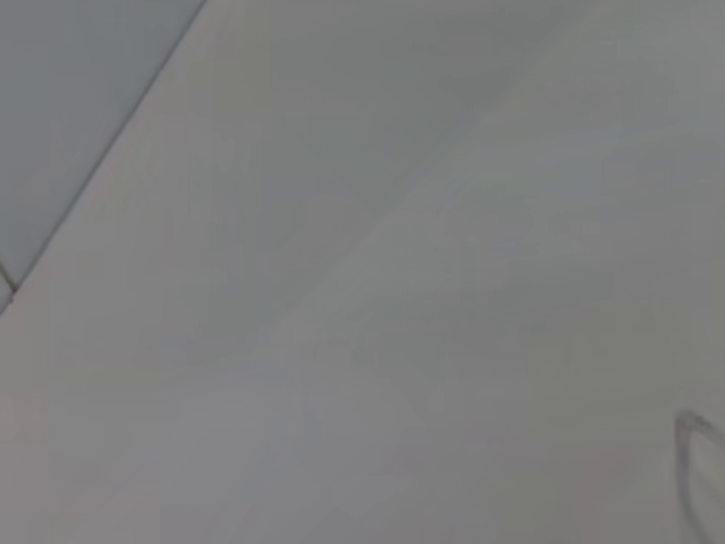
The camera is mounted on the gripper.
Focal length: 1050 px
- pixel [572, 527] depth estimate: 322 mm
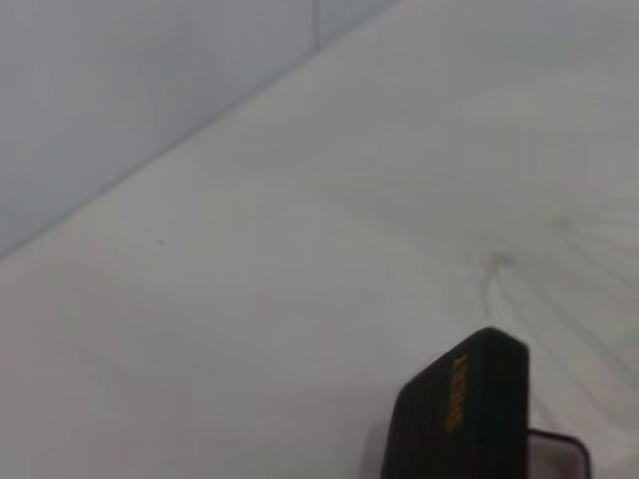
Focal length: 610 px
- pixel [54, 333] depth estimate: 344 mm
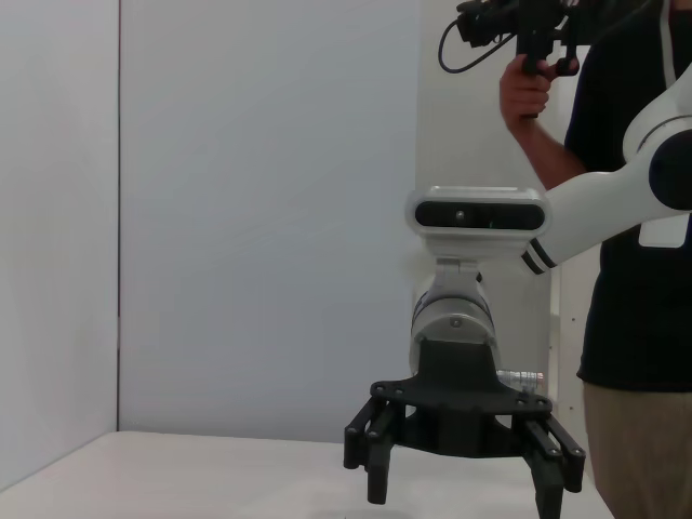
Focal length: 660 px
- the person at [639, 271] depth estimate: 956 mm
